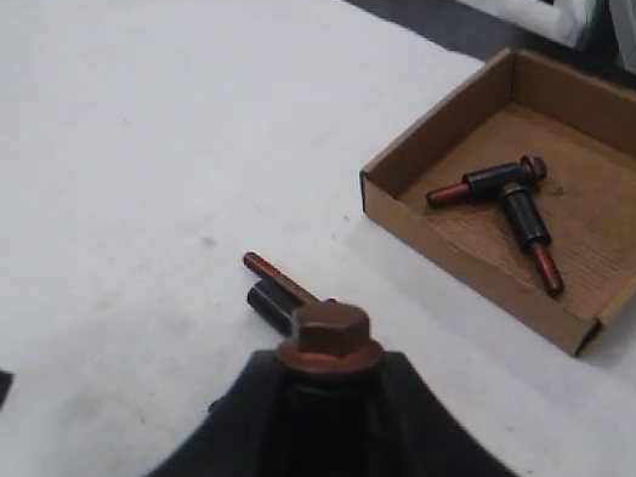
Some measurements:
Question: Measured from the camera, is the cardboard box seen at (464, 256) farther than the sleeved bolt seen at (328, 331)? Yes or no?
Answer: Yes

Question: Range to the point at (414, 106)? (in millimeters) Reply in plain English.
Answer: I'd estimate 432 mm.

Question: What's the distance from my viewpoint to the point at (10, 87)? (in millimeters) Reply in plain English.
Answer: 494 mm.

